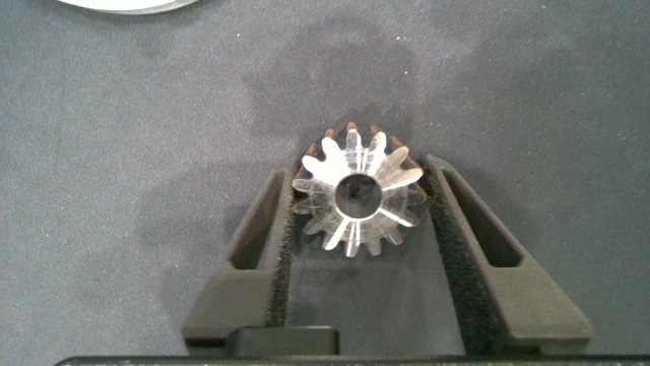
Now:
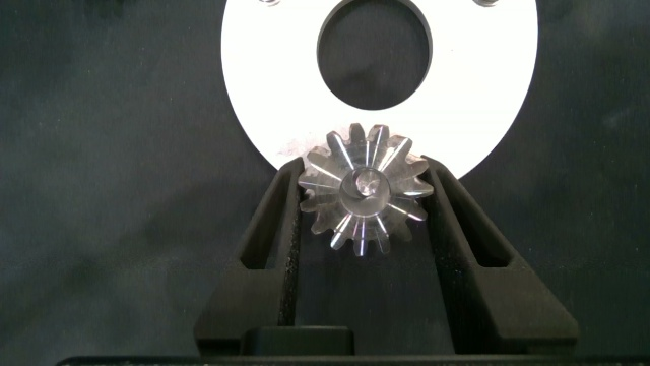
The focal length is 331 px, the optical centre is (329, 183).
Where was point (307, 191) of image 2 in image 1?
on the gripper
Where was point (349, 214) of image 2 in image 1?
moved
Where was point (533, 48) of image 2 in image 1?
out of view
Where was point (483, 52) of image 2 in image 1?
out of view
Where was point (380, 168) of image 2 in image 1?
moved
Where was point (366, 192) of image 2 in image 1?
moved
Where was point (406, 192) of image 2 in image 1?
moved
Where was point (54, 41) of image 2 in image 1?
out of view
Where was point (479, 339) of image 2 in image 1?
on the gripper
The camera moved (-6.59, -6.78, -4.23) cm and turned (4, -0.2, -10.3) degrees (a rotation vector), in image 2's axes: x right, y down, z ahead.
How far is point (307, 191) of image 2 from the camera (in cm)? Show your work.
Same point in image 1: it moves with the camera, so can't triangulate
Depth: about 11.0 cm
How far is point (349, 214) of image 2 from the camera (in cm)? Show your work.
Same point in image 1: it moved, so can't triangulate
Depth: about 10.4 cm
